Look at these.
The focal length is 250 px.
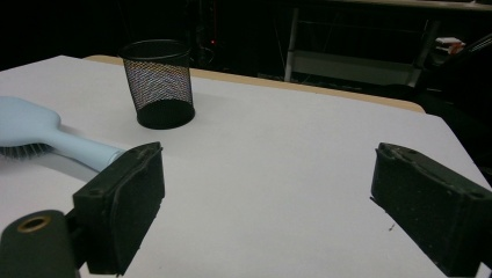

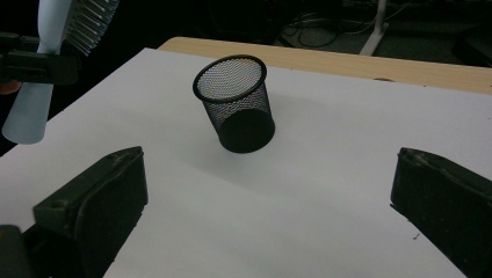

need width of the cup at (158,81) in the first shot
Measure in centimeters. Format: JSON {"answer_cm": 7.8}
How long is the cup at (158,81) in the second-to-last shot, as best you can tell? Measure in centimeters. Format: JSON {"answer_cm": 12.8}
